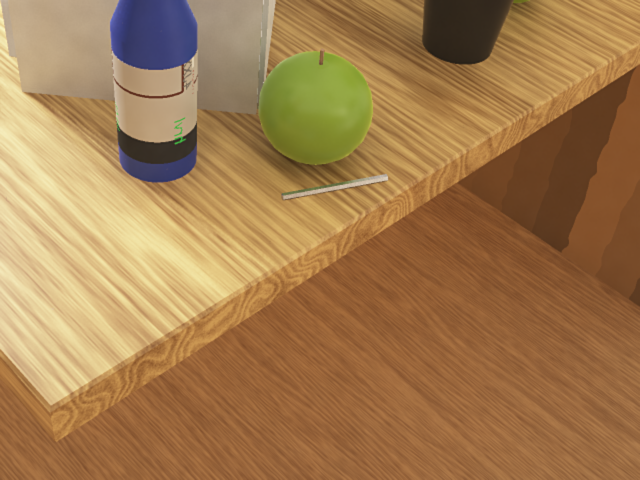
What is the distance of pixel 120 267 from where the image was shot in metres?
0.523

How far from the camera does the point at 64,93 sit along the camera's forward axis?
62.8 cm

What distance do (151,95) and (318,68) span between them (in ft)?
0.339

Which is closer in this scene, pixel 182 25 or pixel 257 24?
pixel 182 25

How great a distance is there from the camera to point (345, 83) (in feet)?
1.846

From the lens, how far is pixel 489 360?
1581 millimetres

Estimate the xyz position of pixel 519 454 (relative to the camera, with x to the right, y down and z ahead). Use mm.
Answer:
(312, 335, 1453)

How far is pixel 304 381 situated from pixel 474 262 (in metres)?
0.435

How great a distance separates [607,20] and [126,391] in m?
0.513

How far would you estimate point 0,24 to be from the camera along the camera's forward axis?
0.682 meters

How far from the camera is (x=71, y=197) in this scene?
0.559m

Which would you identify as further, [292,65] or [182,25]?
[292,65]

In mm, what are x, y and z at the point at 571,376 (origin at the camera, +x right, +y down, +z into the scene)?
(426, 231, 1574)

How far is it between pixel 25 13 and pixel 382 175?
0.247 meters

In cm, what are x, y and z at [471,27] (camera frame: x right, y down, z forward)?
(11.0, -15.4, 67.6)

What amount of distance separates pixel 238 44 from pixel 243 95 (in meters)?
0.040

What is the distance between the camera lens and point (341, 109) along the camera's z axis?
559 mm

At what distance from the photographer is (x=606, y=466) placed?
1452 millimetres

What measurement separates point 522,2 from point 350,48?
0.539 feet

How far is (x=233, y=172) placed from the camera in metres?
0.590
